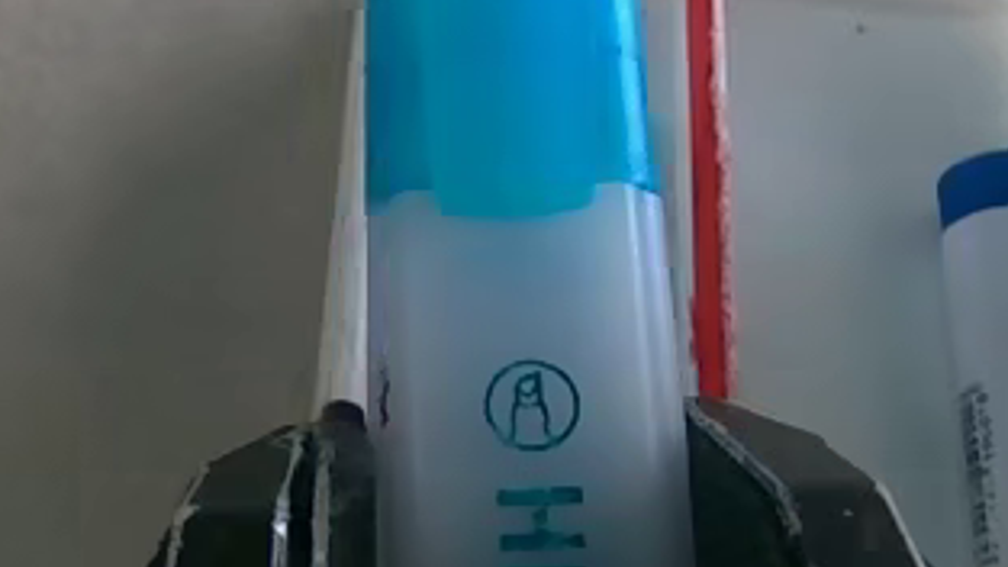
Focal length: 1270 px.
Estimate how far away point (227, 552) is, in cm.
7.3
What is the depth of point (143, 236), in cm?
13.9
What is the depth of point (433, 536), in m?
0.086
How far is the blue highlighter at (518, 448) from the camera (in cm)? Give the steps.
Physical span ~ 2.1 cm
Opposite edges: (377, 457), (682, 439)
Apparent span = sqrt((682 - 377)**2 + (457 - 439)**2) = 306 px
Depth = focal length * physical span / apparent span = 1270 * 2.1 / 306 = 8.7 cm
